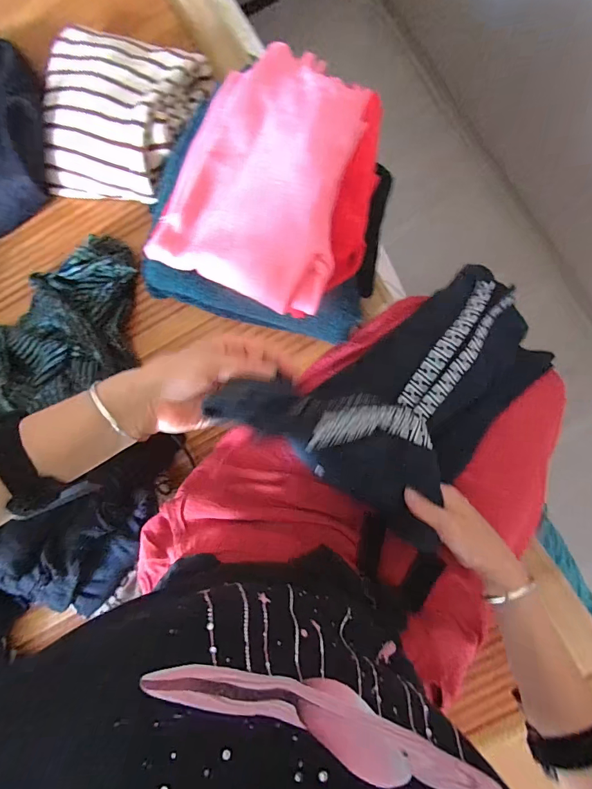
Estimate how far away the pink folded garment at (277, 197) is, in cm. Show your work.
Edge pixels: (323, 62), (224, 287)
True size ≈ 26.8 cm
Size in the image = √((323 − 224)² + (287 − 62)²) = 246 px
Focal length ≈ 390 px
Distance = focal length × true size / size in the image = 390 × 26.8 / 246 = 42.5 cm
